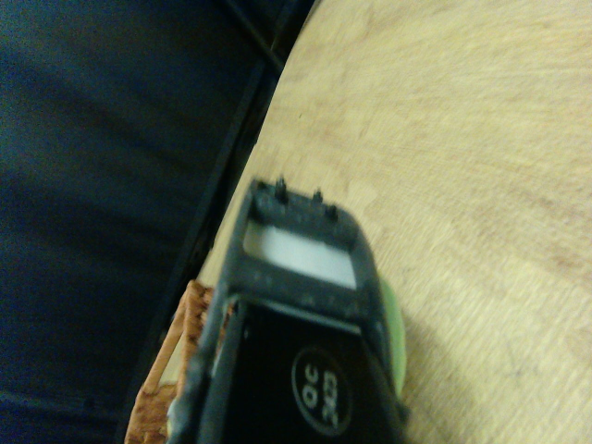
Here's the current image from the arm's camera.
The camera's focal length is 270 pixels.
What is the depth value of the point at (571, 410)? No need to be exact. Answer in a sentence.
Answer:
From where the picture was taken, the point at (571, 410) is about 83 mm away.
